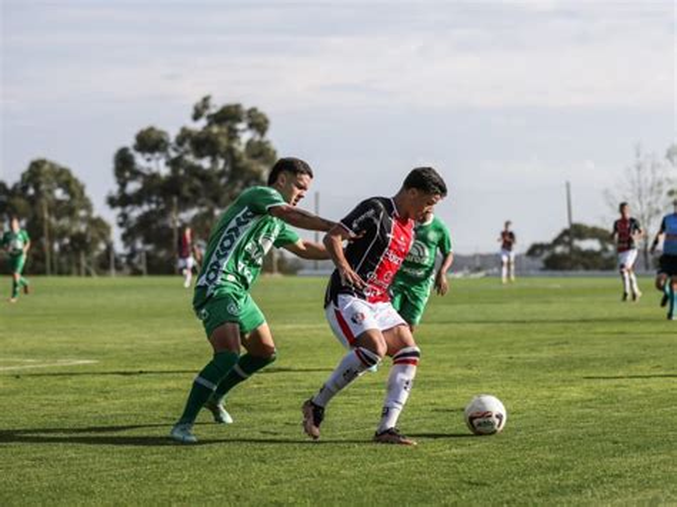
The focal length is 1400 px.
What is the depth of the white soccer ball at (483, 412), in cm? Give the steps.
Edge pixels: (464, 414), (507, 414)
Physical span ≈ 30.5 cm
Span in pixels = 507 - 464 = 43 px
Depth = focal length · physical span / span in pixels = 1400 · 30.5 / 43 = 993.0 cm
